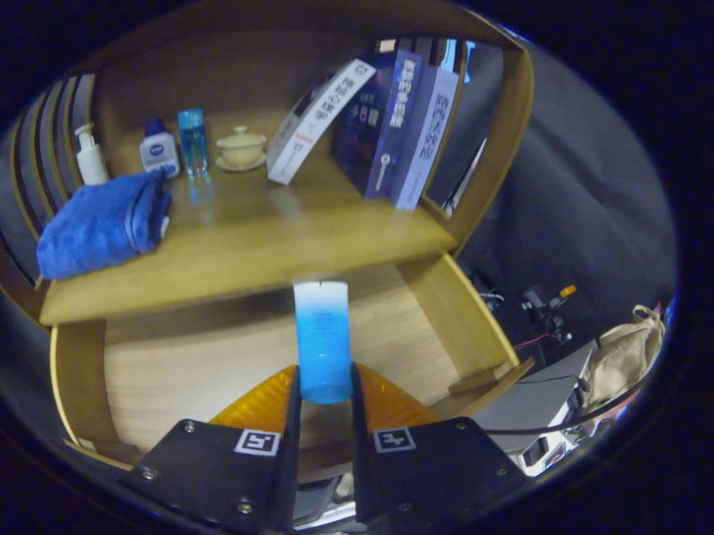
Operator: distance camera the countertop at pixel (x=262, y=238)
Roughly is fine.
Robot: 24 centimeters
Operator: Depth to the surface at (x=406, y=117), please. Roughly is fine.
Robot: 24 centimeters
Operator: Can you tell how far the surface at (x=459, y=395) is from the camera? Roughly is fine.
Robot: 23 centimeters
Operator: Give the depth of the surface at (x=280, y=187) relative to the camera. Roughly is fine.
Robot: 32 centimeters
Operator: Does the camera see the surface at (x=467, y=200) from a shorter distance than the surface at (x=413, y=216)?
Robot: Yes
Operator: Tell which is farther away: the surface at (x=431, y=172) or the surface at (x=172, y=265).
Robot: The surface at (x=431, y=172)
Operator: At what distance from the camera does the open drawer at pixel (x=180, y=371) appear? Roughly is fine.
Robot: 21 centimeters
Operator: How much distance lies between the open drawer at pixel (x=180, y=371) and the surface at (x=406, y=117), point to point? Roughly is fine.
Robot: 45 centimeters
